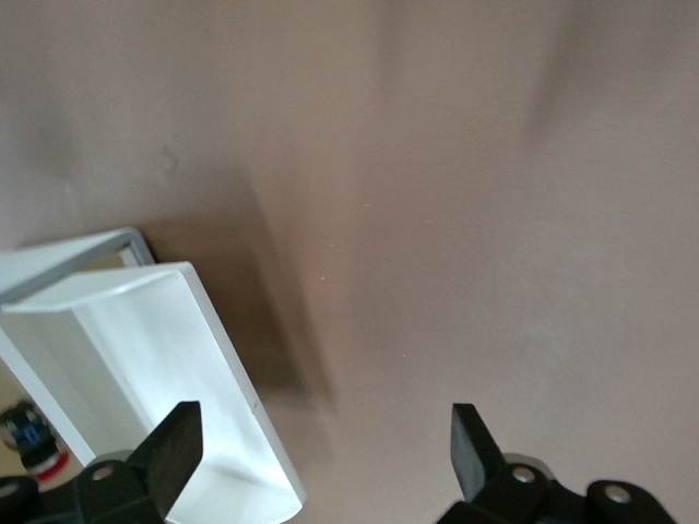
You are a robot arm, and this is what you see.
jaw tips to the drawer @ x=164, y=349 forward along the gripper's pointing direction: 21.8 cm
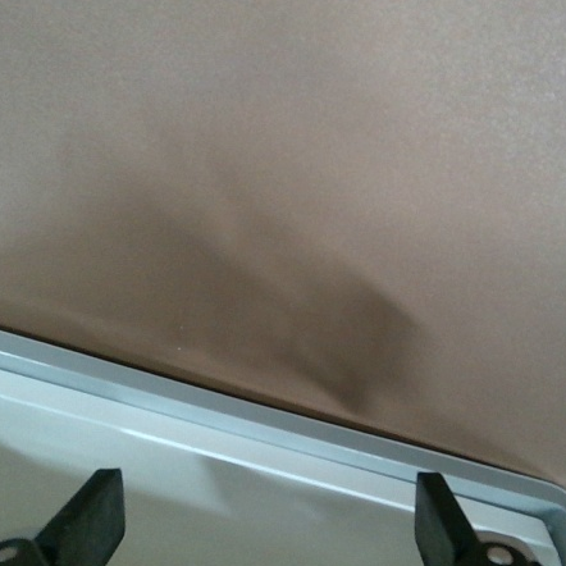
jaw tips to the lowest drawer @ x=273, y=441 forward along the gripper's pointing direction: 1.9 cm
